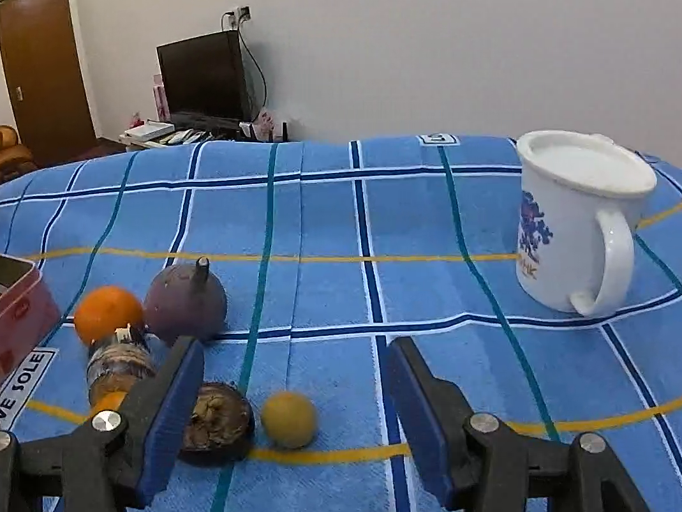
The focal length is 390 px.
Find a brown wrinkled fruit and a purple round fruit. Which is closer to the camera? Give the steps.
Brown wrinkled fruit: at (218, 420), depth ~ 15.5 cm
Purple round fruit: at (187, 302), depth ~ 21.1 cm
Depths: 15.5 < 21.1
Closer to the camera: brown wrinkled fruit
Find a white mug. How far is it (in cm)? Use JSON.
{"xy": [575, 225], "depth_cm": 17.8}
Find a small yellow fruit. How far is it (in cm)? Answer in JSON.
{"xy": [289, 418], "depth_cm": 15.9}
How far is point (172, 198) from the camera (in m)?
0.350
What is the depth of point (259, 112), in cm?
184.2
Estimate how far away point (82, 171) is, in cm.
39.4
